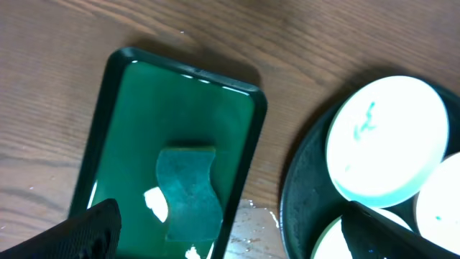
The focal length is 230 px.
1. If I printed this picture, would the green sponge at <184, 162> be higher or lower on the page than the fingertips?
higher
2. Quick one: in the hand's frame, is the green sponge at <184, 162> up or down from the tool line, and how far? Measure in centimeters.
8.8 centimeters down
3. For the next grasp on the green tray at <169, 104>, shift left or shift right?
left
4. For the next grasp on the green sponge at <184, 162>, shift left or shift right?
left
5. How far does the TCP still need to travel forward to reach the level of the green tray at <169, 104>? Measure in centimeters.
21.5 centimeters
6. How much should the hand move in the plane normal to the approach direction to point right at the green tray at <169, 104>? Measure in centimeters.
7.9 centimeters left, 3.1 centimeters down
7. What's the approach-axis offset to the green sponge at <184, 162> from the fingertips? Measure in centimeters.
16.5 centimeters
